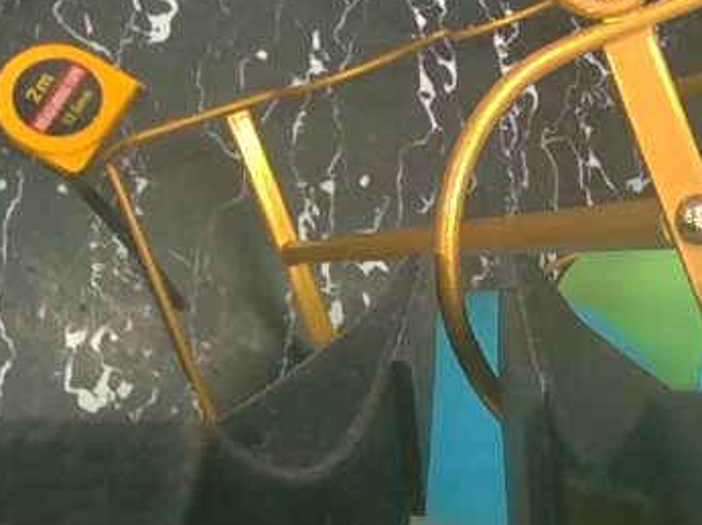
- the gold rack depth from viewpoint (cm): 17.1
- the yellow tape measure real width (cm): 5.7
